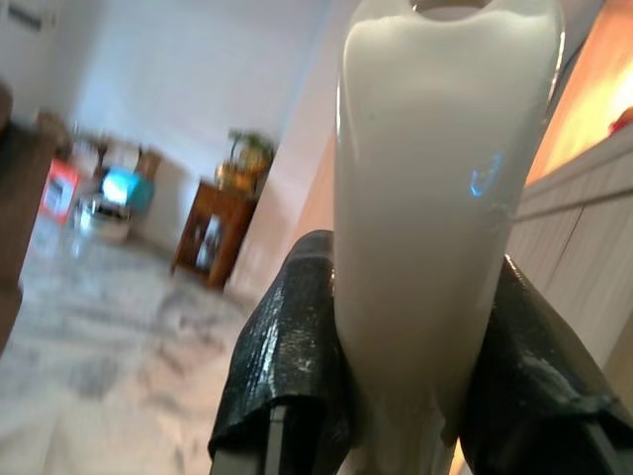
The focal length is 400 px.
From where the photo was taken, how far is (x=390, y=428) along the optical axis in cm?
6.2

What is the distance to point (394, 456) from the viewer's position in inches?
2.54

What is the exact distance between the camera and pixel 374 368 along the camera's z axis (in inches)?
2.30

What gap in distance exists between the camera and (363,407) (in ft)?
0.20

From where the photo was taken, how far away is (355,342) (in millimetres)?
58

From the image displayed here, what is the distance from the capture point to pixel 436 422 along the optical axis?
2.46 inches

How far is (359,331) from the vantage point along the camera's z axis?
57 millimetres
